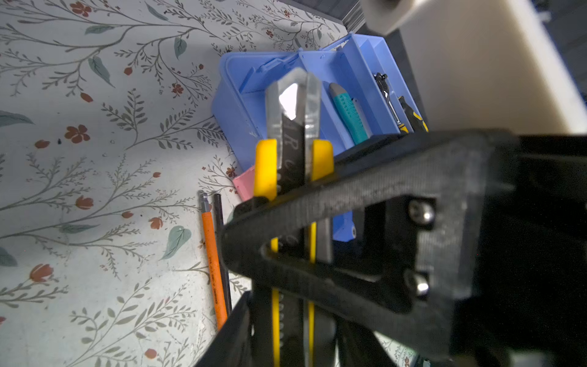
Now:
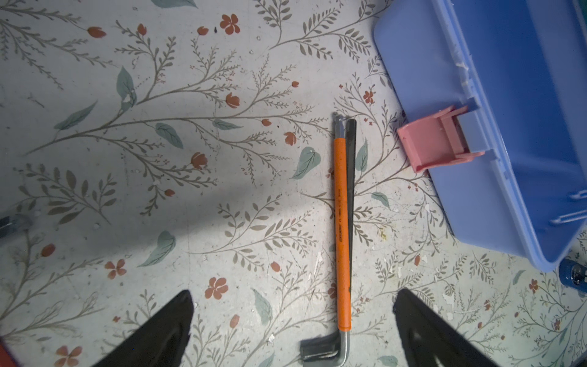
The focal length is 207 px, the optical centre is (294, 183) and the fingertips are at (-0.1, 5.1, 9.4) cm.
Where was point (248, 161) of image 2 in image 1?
[108, 256]
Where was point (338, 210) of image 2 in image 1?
[212, 276]
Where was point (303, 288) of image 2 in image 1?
[186, 363]
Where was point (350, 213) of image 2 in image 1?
[224, 273]
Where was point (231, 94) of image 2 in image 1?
[82, 197]
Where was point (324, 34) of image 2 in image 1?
[182, 129]
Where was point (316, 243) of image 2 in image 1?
[195, 313]
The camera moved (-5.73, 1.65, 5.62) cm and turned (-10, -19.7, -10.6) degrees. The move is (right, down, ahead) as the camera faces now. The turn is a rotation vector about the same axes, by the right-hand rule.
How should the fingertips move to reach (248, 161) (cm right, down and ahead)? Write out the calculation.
Match in image 1: (108, 256)
Lens distortion: small
With the camera's turn undone = (108, 256) rotated by (10, 19.7, 10.6) degrees = (208, 186)
Disparity in x = 208 - 248 = -40 px
Pixels from centre = 208 - 294 = -86 px
Depth = (focal length × move right - pixels from centre × move ahead) / disparity = (207 × (-5.73) - (-86) × 5.62) / (-40) = (-1186.11 - (-483.32)) / (-40) = -702.79 / (-40) = 17.6 cm
Right of the camera = (x - centre x) × depth / focal length = (248 - 294) × 17.6 / 207 = -3.9 cm
Down from the camera = (y - centre y) × depth / focal length = (161 - 183) × 17.6 / 207 = -1.9 cm
Offset = (right, down, depth) - fingertips = (-3.9, -1.9, 17.6) - (-0.1, 5.1, 9.4) = (-3.8, -7.0, 8.2) cm
Between the fingers? no
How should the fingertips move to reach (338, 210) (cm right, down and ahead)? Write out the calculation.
Match in image 1: (212, 276)
Lens distortion: small
With the camera's turn undone = (212, 276) rotated by (10, 19.7, 10.6) degrees = (279, 222)
Disparity in x = 279 - 338 = -59 px
Pixels from centre = 279 - 294 = -15 px
Depth = (focal length × move right - pixels from centre × move ahead) / disparity = (207 × (-5.73) - (-15) × 5.62) / (-59) = (-1186.11 - (-84.3)) / (-59) = -1101.81 / (-59) = 18.7 cm
Right of the camera ≈ 4.1 cm
Down from the camera ≈ 2.3 cm
Offset = (right, down, depth) - fingertips = (4.1, 2.3, 18.7) - (-0.1, 5.1, 9.4) = (4.2, -2.8, 9.3) cm
Between the fingers? no
